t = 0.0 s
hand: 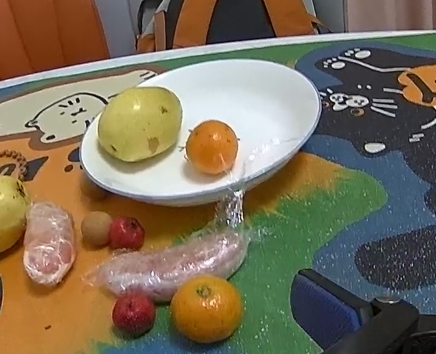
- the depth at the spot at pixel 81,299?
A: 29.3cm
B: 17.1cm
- A
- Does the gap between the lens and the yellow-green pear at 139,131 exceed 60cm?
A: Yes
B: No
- B
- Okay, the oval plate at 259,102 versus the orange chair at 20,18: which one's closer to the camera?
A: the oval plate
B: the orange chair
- A
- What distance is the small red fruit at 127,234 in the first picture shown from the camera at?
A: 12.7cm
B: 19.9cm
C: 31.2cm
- C
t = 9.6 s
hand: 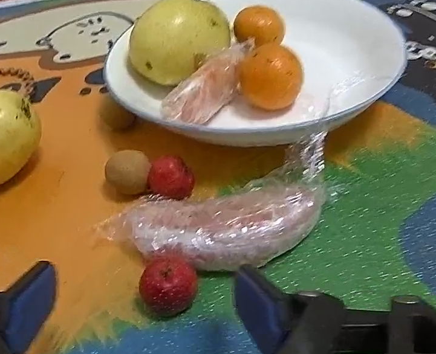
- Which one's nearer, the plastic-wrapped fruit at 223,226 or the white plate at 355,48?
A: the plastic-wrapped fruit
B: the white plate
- A
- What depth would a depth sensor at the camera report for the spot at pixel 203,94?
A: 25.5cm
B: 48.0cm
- A
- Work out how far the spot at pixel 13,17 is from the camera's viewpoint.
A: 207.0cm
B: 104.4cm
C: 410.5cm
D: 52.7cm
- D
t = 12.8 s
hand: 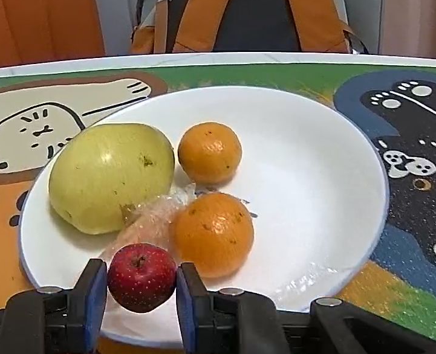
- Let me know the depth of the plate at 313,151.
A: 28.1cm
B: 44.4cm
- A
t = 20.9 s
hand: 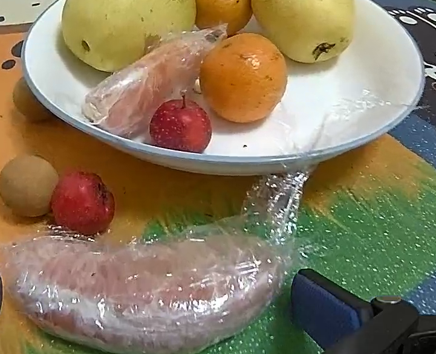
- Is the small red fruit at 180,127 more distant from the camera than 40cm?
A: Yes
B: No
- B
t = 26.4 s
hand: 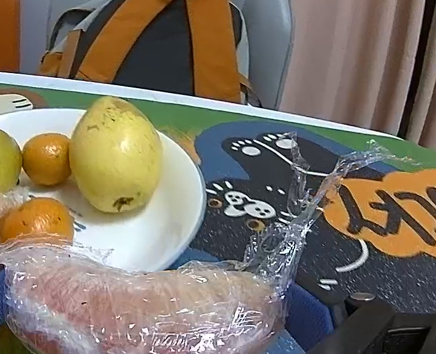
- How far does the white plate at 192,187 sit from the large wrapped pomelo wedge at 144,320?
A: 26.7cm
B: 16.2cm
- B
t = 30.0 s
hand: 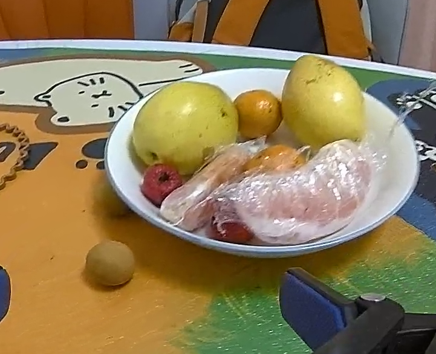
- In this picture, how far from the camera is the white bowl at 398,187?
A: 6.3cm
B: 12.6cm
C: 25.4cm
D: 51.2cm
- C
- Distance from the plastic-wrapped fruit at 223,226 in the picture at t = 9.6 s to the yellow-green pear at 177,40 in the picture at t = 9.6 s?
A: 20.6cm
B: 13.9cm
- B
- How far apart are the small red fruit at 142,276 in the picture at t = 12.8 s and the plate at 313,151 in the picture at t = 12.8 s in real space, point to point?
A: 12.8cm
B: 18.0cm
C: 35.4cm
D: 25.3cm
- B
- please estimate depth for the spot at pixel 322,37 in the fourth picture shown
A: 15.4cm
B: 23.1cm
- B
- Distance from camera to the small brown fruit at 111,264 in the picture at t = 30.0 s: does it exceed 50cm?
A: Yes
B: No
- B
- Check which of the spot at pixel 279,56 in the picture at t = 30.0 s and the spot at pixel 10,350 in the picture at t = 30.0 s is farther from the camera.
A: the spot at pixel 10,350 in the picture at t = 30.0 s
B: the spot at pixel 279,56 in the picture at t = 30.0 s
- B
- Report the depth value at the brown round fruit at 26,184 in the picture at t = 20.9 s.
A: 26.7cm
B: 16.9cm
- B
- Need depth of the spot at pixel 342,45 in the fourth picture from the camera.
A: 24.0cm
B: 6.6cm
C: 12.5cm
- A
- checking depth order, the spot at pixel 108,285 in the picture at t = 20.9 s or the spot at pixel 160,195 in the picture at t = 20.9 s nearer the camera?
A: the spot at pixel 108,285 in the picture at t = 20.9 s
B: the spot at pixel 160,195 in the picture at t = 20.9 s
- A
